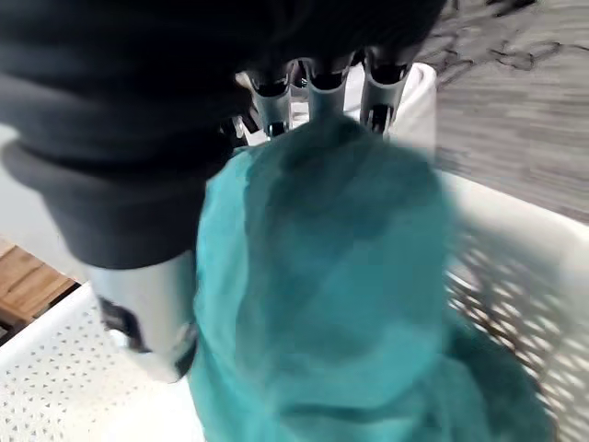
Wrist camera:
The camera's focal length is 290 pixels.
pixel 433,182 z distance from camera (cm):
9.1
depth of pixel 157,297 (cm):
6.3
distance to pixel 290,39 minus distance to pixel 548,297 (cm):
-13.1
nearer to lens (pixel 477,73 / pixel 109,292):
pixel 109,292
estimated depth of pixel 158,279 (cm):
6.0
